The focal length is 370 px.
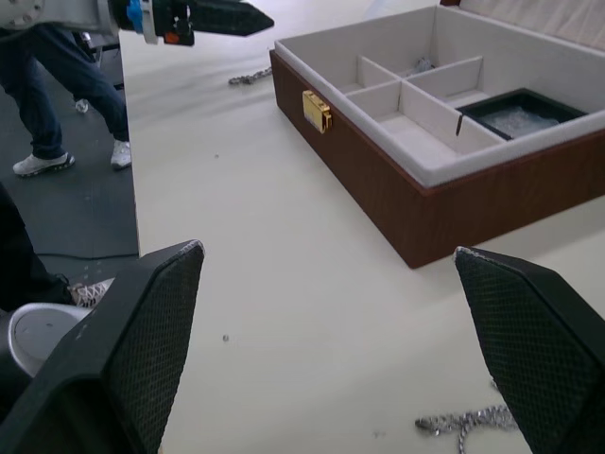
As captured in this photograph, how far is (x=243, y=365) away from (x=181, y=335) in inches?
3.43

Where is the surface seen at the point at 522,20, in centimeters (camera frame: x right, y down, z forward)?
(17.5, -16.4, 28.6)

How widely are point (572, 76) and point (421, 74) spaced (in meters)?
0.101

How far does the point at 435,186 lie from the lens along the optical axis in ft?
0.529

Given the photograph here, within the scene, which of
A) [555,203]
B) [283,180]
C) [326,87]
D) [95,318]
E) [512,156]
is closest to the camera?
[95,318]

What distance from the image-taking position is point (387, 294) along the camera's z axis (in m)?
0.182

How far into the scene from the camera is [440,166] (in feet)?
0.519

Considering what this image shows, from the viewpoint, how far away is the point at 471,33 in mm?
309

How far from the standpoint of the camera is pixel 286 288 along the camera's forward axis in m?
0.192

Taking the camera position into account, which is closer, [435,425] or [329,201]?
[435,425]

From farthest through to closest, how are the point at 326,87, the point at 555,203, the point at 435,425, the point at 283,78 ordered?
the point at 283,78, the point at 326,87, the point at 555,203, the point at 435,425

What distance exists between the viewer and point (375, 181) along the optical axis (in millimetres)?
200

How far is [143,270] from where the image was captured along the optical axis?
0.075 m

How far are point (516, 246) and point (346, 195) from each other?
102 mm

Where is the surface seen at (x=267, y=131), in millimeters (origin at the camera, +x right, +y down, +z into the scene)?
(-28, -81, 313)

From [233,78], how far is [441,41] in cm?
21.6

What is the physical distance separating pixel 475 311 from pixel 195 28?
13.92 inches

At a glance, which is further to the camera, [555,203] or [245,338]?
[555,203]

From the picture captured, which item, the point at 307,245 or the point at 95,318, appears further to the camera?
the point at 307,245

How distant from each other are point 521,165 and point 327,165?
0.128 m

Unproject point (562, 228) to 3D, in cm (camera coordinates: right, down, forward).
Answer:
(14.4, 0.0, 20.0)

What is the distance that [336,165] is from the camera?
248mm

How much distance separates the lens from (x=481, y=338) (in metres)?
0.092
